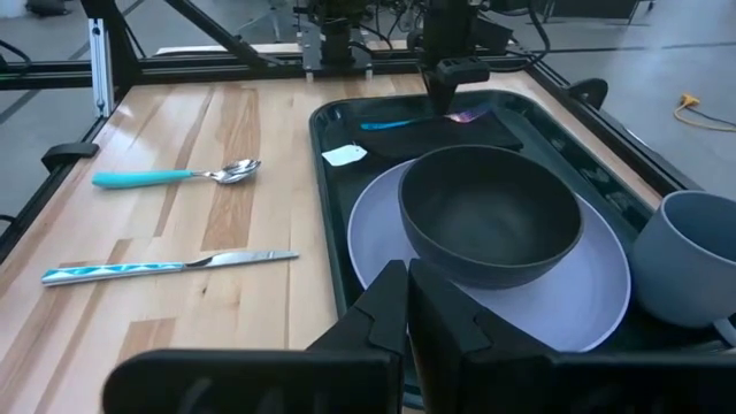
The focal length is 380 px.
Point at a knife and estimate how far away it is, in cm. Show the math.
Position in the image: (64, 275)
Edge pixels: (41, 278), (290, 251)
Size in pixels = √((290 - 41)² + (278 - 251)²) = 250 px
Physical size ≈ 22.3 cm
Distance from the camera = focal length × physical size / size in pixels = 380 × 22.3 / 250 = 33.9 cm
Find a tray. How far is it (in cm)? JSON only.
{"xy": [524, 127], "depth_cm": 55.3}
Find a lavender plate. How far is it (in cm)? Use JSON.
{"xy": [566, 308], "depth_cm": 31.4}
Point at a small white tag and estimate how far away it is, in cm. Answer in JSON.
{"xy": [349, 154], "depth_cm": 47.0}
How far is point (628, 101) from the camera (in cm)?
254.9
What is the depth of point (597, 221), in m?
0.361
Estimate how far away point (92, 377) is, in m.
0.280
